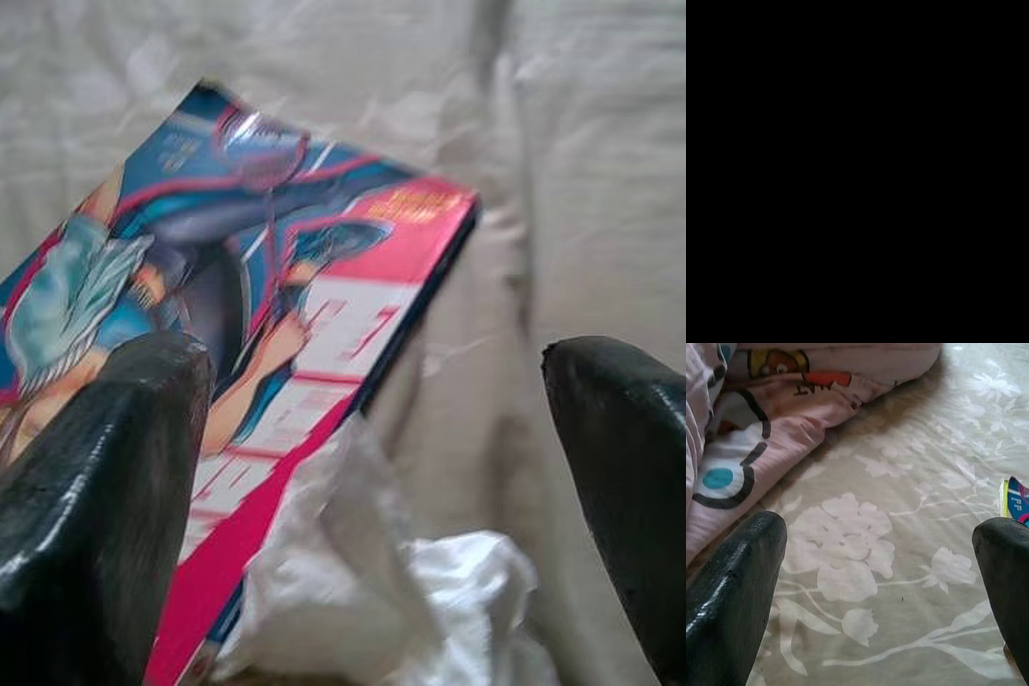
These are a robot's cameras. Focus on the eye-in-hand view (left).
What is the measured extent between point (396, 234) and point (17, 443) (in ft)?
0.453

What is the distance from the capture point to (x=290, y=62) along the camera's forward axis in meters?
0.252

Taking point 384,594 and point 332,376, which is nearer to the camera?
point 384,594

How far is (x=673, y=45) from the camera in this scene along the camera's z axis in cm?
23.9

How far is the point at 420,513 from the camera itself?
16.3cm

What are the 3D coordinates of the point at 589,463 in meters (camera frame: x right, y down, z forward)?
(0.038, 0.019, 0.085)

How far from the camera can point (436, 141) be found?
0.223 m

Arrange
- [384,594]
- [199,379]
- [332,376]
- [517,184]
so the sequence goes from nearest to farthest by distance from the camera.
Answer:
1. [199,379]
2. [384,594]
3. [332,376]
4. [517,184]

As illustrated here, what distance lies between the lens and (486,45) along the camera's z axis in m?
0.245

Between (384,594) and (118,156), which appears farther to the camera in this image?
(118,156)

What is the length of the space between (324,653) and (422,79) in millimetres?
219

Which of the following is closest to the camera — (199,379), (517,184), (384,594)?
(199,379)

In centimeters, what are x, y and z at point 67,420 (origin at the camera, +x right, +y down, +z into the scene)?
(-3.1, 0.9, 6.5)

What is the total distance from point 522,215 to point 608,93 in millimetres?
79

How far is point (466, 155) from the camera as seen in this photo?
21.9cm

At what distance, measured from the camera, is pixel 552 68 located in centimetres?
23.8

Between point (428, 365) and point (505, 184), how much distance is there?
8.3cm

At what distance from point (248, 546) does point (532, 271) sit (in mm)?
132

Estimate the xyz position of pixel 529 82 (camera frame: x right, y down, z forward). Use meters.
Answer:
(0.081, -0.113, 0.235)

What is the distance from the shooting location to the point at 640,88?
231 millimetres

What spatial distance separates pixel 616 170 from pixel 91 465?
0.725ft

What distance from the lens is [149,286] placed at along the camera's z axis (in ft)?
0.646

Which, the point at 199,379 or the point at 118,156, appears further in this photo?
the point at 118,156
